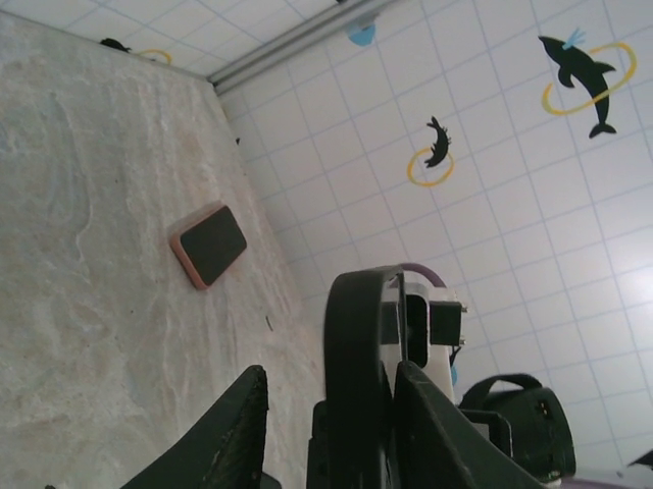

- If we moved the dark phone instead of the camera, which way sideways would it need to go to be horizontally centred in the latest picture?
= right
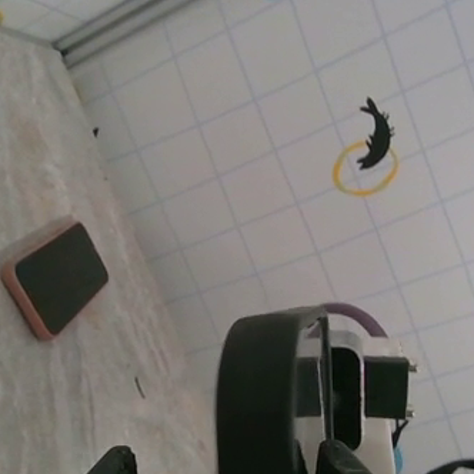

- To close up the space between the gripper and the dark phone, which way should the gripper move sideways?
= left
